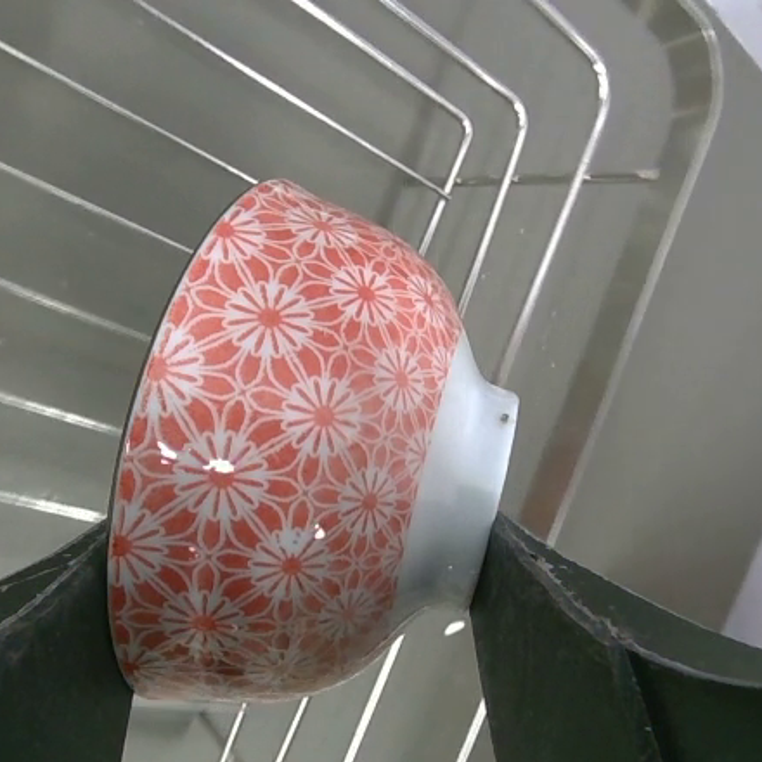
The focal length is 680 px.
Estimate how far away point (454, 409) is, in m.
0.118
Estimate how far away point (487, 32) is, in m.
0.274
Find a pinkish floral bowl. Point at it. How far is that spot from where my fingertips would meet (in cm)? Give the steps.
Where the fingertips would meet: at (310, 513), depth ≈ 14.9 cm
Pinkish floral bowl: at (295, 468), depth ≈ 10.4 cm
Ahead = object depth - fingertip depth = 10.4 - 14.9 = -4.5 cm
Right of the fingertips ≈ -0.1 cm
Down from the fingertips ≈ -1.3 cm
Straight-line distance = √(ahead² + right² + down²) = √((-4.5)² + (-0.1)² + (-1.3)²) = 4.7 cm
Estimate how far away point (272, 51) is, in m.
0.236
